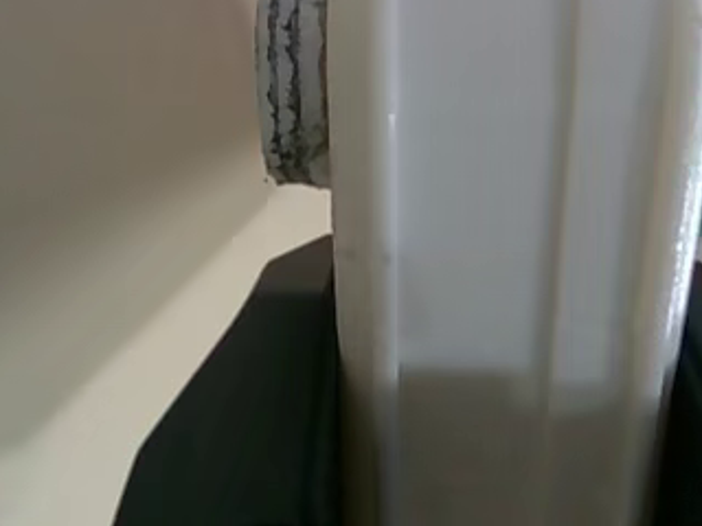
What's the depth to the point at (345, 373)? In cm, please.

6.8 cm

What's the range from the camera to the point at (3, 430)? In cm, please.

11.1 cm

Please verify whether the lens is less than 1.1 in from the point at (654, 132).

no

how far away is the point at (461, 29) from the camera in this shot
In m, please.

0.061 m

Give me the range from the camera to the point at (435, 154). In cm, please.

6.2 cm

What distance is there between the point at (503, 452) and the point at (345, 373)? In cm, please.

1.4 cm

